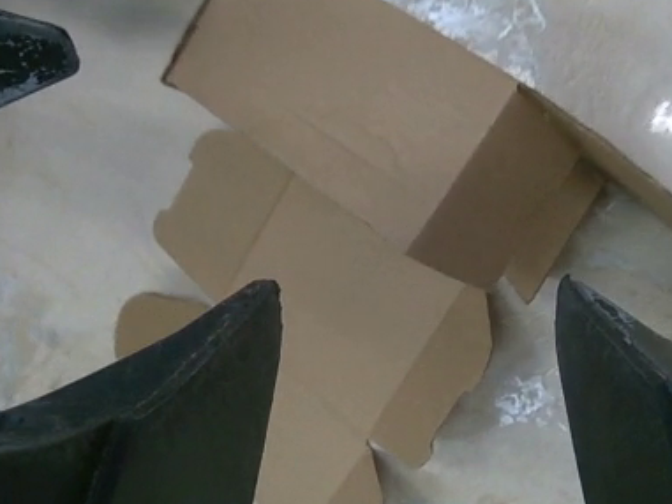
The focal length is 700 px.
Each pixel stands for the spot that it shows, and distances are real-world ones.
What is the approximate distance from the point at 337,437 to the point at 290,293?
2.81 inches

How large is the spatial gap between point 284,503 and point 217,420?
0.258m

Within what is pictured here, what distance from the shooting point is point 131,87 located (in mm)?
382

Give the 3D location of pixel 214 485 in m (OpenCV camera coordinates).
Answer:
(-0.018, 0.034, 0.108)

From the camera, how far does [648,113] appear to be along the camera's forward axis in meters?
0.258

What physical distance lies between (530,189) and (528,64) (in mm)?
98

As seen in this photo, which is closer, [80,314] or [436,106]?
[436,106]

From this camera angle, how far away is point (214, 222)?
0.355 meters

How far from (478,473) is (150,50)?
26.9cm

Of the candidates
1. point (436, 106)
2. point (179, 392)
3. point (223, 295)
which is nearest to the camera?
point (179, 392)

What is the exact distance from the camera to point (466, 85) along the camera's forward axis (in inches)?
7.47

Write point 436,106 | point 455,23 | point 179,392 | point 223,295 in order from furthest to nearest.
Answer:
1. point 223,295
2. point 455,23
3. point 436,106
4. point 179,392

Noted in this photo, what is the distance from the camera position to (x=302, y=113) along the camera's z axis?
8.39 inches

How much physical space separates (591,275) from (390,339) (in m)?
0.094

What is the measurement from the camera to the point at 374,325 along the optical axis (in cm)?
32.0

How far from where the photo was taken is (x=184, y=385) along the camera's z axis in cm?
9.4

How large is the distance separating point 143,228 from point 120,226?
16mm

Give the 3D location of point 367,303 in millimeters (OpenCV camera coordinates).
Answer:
(15, 24, 321)

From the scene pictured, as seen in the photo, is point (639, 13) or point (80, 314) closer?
point (639, 13)

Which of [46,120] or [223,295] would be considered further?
[46,120]

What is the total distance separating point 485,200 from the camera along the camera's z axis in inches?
7.83

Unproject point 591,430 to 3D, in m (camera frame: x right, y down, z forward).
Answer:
(0.043, 0.030, 0.115)

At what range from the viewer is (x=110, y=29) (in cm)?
38.7
